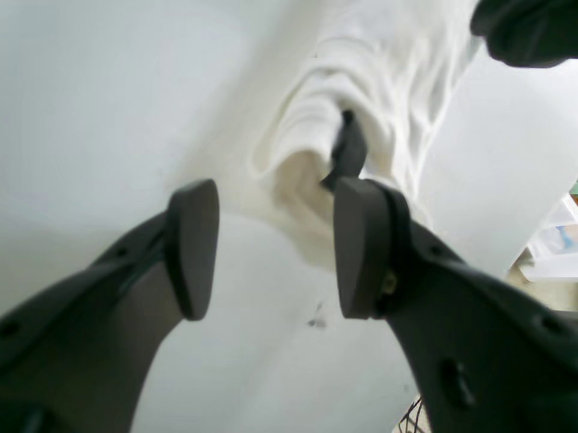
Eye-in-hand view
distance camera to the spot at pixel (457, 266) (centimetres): 7.3
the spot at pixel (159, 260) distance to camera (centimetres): 8.2
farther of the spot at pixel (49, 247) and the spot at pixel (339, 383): spot at pixel (339, 383)
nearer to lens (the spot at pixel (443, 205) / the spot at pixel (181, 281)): spot at pixel (181, 281)
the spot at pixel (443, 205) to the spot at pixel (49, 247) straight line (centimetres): 29.6
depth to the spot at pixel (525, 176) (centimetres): 32.2
